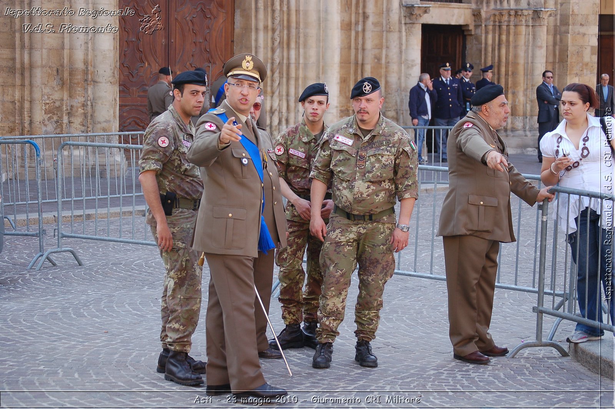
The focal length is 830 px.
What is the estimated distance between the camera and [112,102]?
13852 millimetres

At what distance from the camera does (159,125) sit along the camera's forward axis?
17.0 feet

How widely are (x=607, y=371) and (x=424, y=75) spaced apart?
13.4 meters

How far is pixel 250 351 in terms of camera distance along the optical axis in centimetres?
475

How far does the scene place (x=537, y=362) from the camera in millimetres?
5719

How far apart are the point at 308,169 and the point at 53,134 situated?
823 cm

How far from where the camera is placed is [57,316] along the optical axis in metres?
6.66

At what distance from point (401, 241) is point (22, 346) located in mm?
2732

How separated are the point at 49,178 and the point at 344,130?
691cm

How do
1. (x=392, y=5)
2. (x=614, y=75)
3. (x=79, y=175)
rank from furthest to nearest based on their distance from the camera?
(x=614, y=75)
(x=392, y=5)
(x=79, y=175)

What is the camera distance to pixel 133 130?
1584 centimetres

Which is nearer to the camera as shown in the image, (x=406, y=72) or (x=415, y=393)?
(x=415, y=393)

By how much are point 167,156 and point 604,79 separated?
60.7 feet

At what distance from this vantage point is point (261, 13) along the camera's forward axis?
651 inches

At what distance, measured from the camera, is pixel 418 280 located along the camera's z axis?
8383mm

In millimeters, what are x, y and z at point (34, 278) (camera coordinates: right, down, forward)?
(-2623, 711, 7984)

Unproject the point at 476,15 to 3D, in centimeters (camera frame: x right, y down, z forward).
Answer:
(430, -481, 2117)

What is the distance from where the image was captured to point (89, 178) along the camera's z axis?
1151cm

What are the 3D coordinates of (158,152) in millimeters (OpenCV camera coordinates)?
(-918, -320, 5113)

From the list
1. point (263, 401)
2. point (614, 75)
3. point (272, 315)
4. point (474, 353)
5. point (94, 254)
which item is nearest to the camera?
point (263, 401)

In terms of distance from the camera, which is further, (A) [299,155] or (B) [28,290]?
(B) [28,290]

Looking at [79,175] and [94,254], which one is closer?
[94,254]

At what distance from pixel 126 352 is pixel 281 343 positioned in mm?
1086
